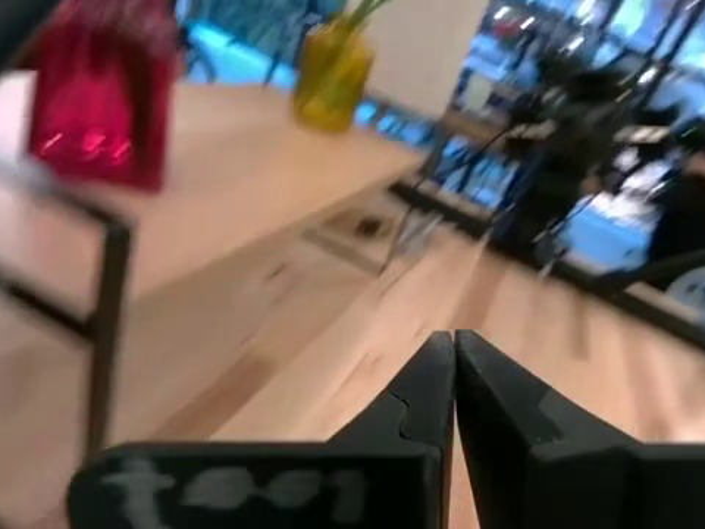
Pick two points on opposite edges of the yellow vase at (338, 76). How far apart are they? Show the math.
True size ≈ 5.8 cm
Edges: (300, 65), (365, 84)
Size in the image = √((365 - 300)² + (84 - 65)²) = 68 px
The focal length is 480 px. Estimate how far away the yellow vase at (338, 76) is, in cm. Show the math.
Distance from the camera = focal length × true size / size in the image = 480 × 5.8 / 68 = 40.9 cm
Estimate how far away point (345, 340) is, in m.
0.42
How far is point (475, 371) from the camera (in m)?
0.08
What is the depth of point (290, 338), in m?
0.40
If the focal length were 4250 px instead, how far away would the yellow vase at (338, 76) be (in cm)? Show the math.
Distance from the camera = focal length × true size / size in the image = 4250 × 5.8 / 68 = 362.5 cm
